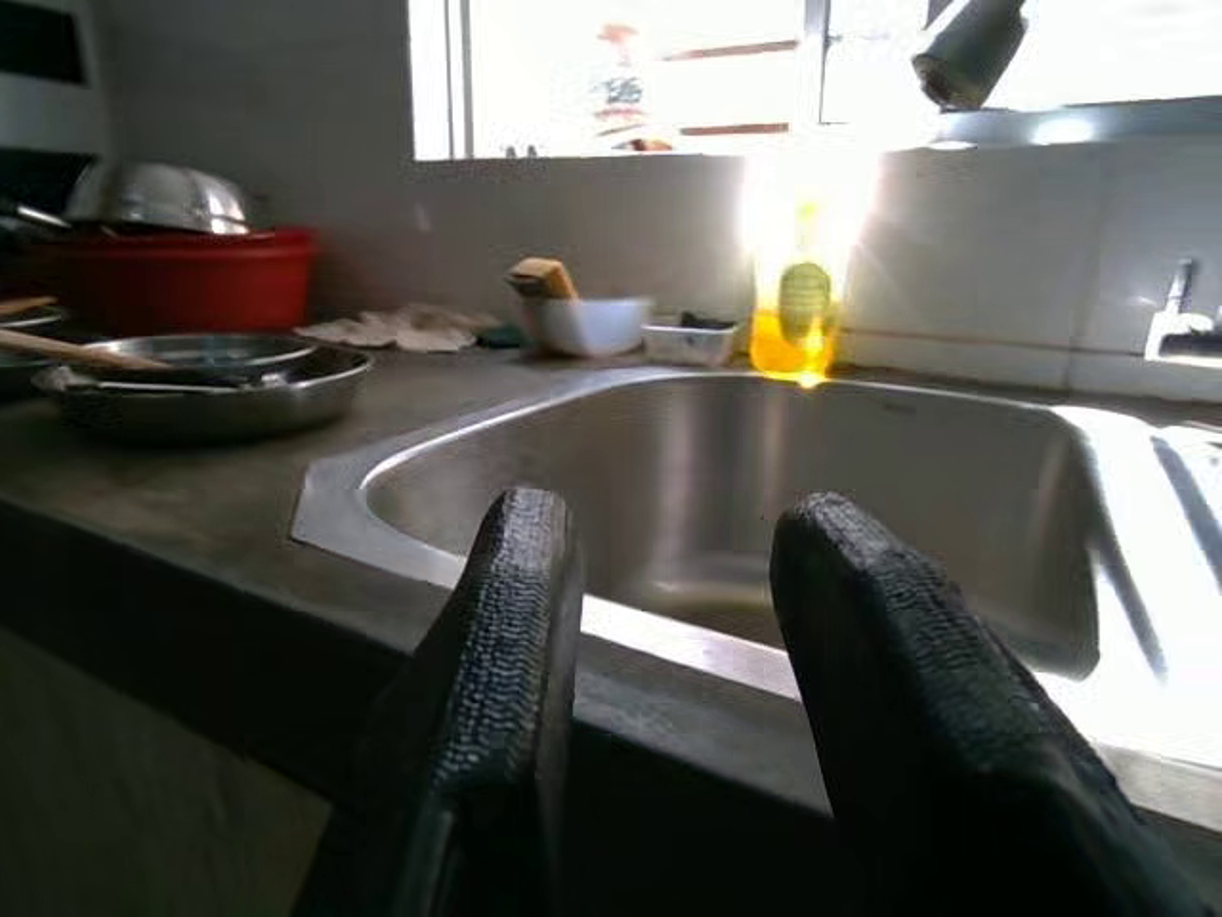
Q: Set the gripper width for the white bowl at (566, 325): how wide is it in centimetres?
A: 5.0 centimeters.
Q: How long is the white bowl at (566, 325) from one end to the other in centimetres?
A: 11.0 centimeters.
